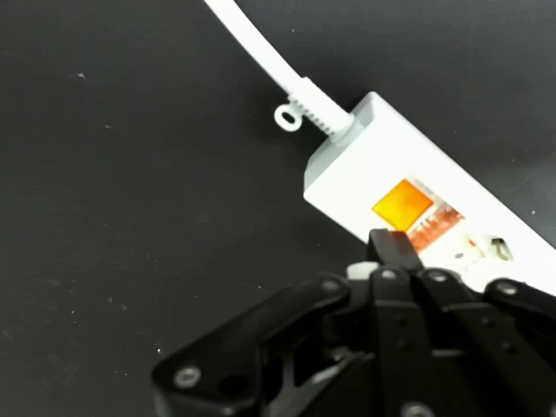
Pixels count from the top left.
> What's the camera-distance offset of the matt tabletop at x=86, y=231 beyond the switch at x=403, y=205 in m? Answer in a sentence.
The matt tabletop at x=86, y=231 sits 0.08 m further back.
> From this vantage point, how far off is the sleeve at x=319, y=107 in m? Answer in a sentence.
The depth is 0.18 m.
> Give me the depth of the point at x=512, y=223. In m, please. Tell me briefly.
Depth: 0.22 m.
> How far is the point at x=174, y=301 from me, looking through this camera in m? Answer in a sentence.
It's about 0.29 m away.
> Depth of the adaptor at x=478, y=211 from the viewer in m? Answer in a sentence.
The camera is 0.19 m from the adaptor at x=478, y=211.
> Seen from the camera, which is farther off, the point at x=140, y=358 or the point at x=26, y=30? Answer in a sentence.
The point at x=140, y=358 is further.
